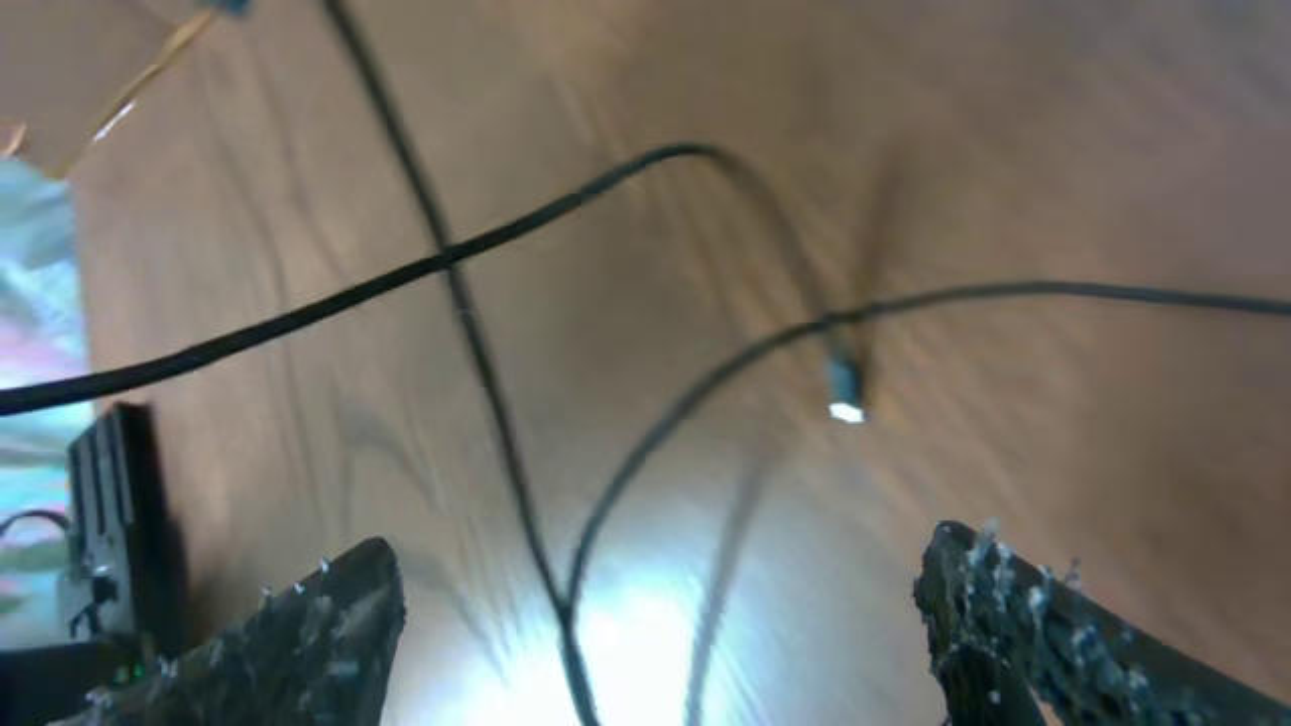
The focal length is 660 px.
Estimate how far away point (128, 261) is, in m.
0.571
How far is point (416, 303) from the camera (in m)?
0.406
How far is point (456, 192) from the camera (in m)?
0.417
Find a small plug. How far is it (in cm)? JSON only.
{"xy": [844, 376], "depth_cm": 28.5}
